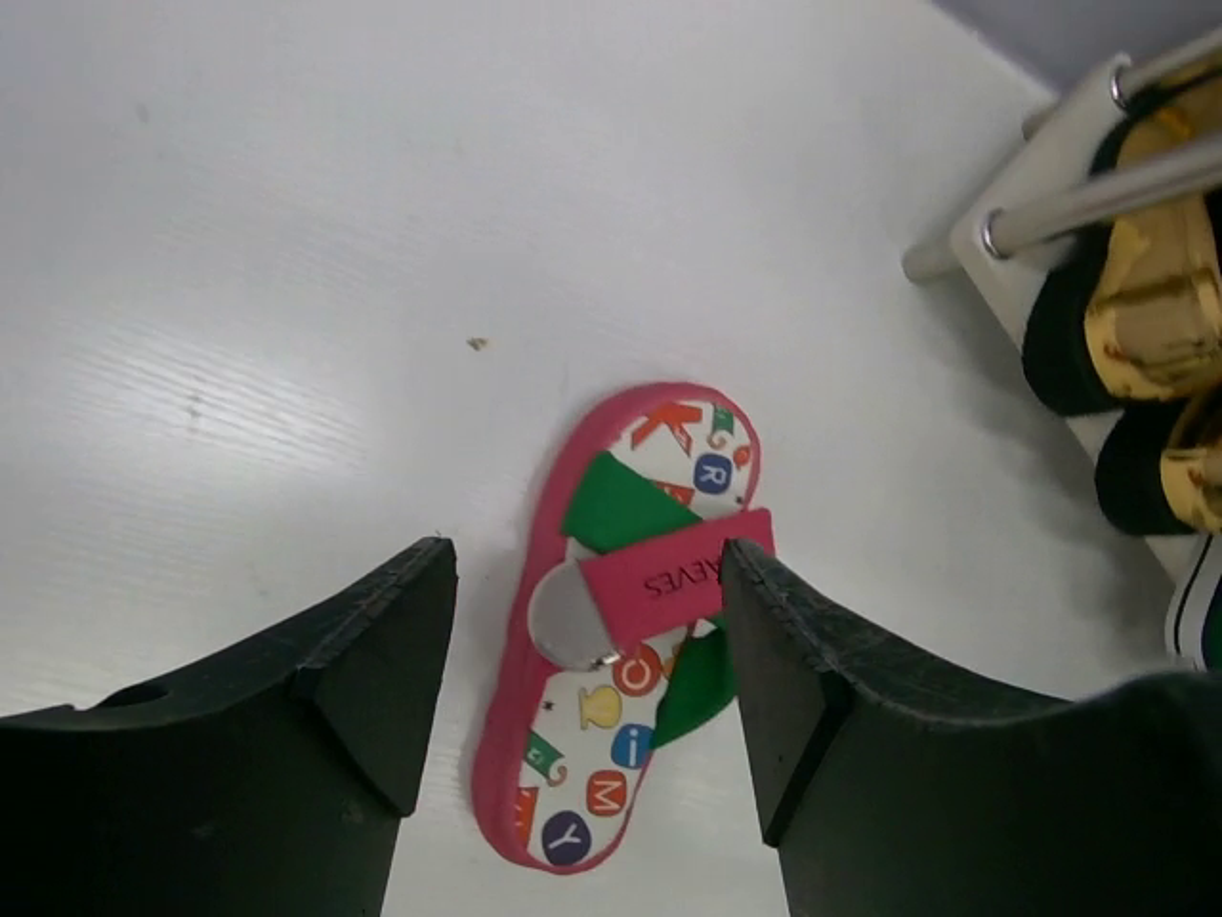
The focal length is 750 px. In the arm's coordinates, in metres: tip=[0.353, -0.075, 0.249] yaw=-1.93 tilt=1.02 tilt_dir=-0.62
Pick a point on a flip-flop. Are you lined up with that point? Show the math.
Flip-flop: at (652, 482)
Where the gripper would land if lowered straight down: (420, 535)
Gap right in the image ≈ 0.103 m
Gap up in the image ≈ 0.026 m
Image right, in the arm's axes = (cos(yaw), sin(yaw)) = (cos(-1.93), sin(-1.93)) = (-0.352, -0.936)
Image up, in the arm's axes = (-sin(yaw), cos(yaw)) = (0.936, -0.352)
Move = gap right × image right + gap up × image up = 0.103 × (-0.352, -0.936) + 0.026 × (0.936, -0.352) = (-0.012, -0.106) m
Goal = tip + move = (0.353, -0.075) + (-0.012, -0.106) = (0.341, -0.181) m
Distance to move = √((-0.012)² + (-0.106)²) = 0.107 m
Lined up (within 0.02 m)? 0.107 ≥ 0.02, so no
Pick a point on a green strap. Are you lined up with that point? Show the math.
Green strap: at (617, 511)
Where the gripper would land if lowered straight down: (420, 535)
Gap right in the image ≈ 0.087 m
Gap up in the image ≈ 0.011 m
Image right, in the arm's axes = (cos(yaw), sin(yaw)) = (cos(-1.93), sin(-1.93)) = (-0.352, -0.936)
Image up, in the arm's axes = (-sin(yaw), cos(yaw)) = (0.936, -0.352)
Move = gap right × image right + gap up × image up = 0.087 × (-0.352, -0.936) + 0.011 × (0.936, -0.352) = (-0.020, -0.085) m
Goal = tip + move = (0.353, -0.075) + (-0.020, -0.085) = (0.333, -0.160) m
Distance to move = √((-0.020)² + (-0.085)²) = 0.087 m
Lined up (within 0.02 m)? 0.087 ≥ 0.02, so no
